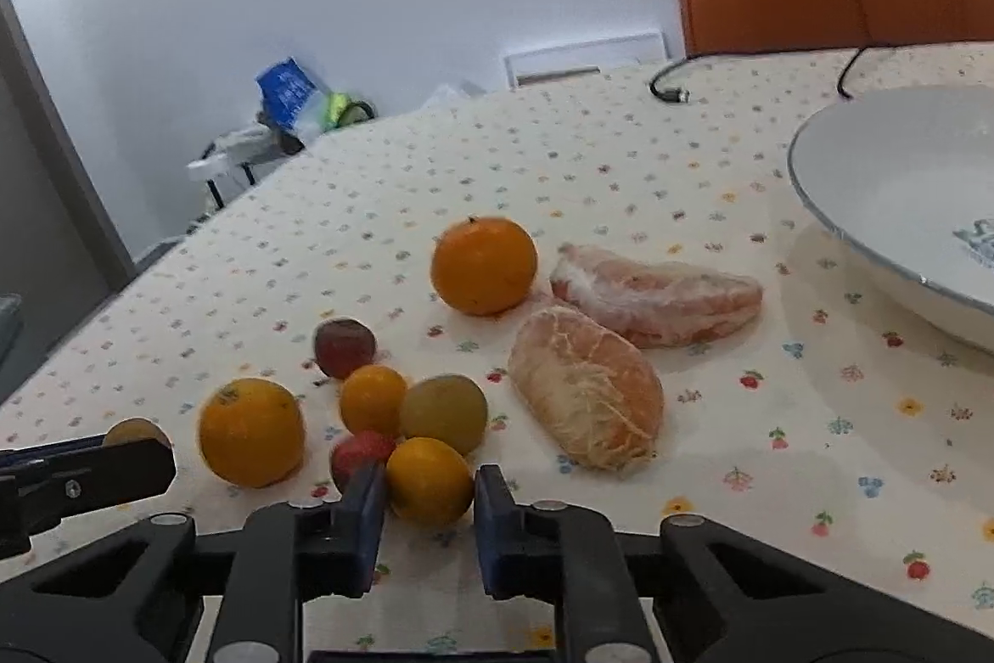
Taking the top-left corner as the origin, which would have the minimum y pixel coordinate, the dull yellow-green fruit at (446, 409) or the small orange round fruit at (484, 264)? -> the small orange round fruit
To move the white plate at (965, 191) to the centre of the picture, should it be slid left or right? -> left
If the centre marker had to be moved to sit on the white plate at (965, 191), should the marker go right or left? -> right
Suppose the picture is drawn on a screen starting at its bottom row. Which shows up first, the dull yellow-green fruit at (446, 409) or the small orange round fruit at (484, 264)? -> the dull yellow-green fruit
